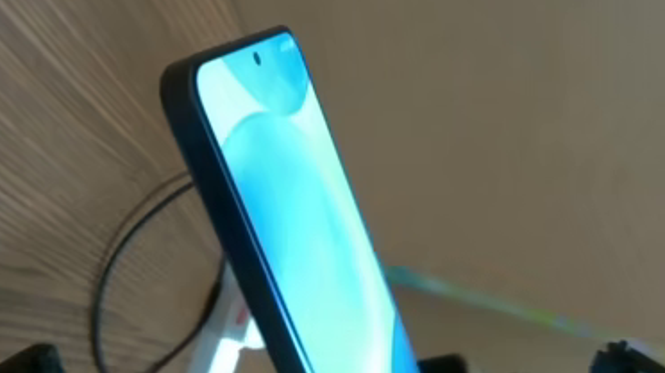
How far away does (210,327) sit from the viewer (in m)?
0.547

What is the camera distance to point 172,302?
0.484 metres

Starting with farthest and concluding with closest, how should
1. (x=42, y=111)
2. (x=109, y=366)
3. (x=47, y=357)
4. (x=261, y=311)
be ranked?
1. (x=109, y=366)
2. (x=42, y=111)
3. (x=261, y=311)
4. (x=47, y=357)

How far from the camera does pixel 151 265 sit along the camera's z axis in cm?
44.1

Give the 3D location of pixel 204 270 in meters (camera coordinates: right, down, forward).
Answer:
(-0.117, 0.076, 0.528)

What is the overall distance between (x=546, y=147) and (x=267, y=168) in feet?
1.436

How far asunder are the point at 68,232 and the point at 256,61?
0.259 metres

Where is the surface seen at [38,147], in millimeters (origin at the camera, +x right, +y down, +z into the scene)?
(-159, -21, 309)

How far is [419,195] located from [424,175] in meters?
0.056

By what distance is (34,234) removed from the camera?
321 millimetres

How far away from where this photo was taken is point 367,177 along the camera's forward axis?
0.686m

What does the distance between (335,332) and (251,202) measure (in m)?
0.044

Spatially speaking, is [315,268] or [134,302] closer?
[315,268]

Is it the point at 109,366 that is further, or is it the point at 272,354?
the point at 109,366

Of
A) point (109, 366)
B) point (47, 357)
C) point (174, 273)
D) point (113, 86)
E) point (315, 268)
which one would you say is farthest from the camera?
point (174, 273)

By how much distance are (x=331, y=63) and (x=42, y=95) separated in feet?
0.846

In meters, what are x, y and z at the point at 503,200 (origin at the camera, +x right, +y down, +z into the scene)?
(0.182, 0.015, 0.627)

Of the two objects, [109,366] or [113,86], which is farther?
[109,366]

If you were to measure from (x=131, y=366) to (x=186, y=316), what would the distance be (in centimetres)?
7.6

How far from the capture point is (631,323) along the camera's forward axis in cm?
82.9

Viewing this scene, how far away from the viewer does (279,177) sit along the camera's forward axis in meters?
0.131

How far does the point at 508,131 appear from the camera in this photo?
51.1 centimetres

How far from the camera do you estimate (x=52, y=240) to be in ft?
1.100
